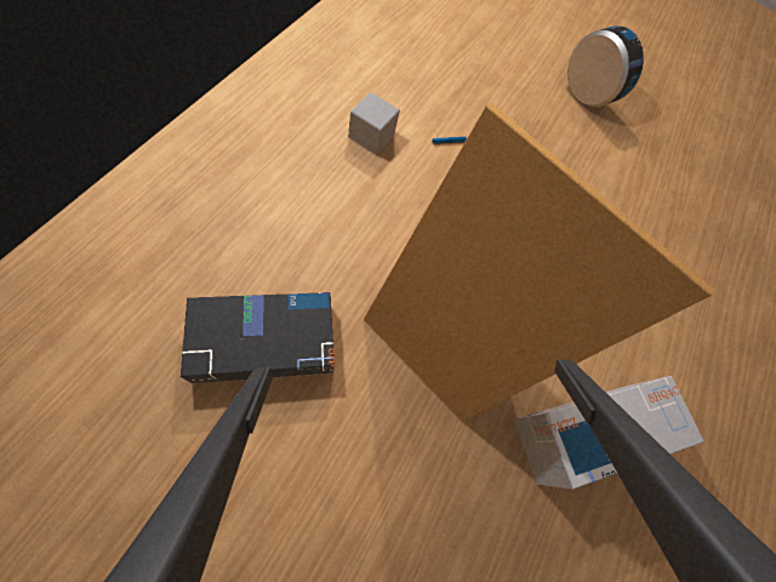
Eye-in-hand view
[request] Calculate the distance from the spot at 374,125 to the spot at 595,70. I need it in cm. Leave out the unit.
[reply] 29.7
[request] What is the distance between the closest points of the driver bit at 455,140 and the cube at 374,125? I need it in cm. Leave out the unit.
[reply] 4.4
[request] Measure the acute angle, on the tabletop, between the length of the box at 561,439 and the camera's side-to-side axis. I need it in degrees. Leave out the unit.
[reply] 15
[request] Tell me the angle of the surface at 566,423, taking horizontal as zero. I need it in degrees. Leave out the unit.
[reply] 0
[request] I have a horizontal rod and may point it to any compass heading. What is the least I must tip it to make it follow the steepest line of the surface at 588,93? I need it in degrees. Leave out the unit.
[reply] 90
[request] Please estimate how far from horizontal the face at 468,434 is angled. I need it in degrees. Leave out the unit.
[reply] 0
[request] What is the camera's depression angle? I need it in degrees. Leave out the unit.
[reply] 66
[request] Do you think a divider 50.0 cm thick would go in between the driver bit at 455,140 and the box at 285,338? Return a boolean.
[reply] False
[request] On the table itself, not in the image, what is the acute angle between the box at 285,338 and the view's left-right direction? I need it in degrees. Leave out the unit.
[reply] 6
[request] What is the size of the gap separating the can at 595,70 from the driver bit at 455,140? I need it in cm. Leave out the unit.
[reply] 18.2
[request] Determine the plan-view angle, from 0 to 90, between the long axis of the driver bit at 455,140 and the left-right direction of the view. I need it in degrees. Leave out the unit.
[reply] 12
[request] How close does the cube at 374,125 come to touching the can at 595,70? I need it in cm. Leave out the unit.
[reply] 25.9
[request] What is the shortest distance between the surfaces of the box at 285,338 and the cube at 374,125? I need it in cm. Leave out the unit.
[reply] 18.3
